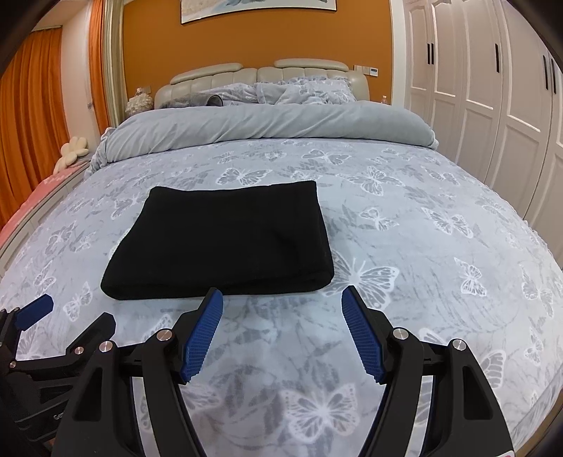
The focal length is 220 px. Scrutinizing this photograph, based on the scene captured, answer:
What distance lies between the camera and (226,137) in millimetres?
828

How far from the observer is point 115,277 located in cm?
21.7

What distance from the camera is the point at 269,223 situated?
27.1 centimetres

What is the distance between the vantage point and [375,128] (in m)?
0.762

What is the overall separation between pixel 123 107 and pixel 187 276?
2.453m

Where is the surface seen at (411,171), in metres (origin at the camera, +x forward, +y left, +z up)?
(0.546, -0.380, 0.193)

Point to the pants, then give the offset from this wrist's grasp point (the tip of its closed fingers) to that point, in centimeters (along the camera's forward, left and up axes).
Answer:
(225, 243), offset (12.6, 7.0, 2.9)

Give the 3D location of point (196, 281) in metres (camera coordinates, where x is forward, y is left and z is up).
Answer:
(0.219, 0.093, -0.049)

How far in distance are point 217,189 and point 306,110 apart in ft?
1.896

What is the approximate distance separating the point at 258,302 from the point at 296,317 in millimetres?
47

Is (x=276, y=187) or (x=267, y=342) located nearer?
(x=267, y=342)

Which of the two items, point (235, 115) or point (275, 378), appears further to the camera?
point (235, 115)

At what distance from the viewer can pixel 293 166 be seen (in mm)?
560

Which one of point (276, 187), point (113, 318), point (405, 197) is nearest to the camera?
point (113, 318)

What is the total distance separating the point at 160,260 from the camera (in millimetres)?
239

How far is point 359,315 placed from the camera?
0.303 feet

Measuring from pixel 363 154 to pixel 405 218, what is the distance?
385mm

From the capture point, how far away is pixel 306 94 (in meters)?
1.081
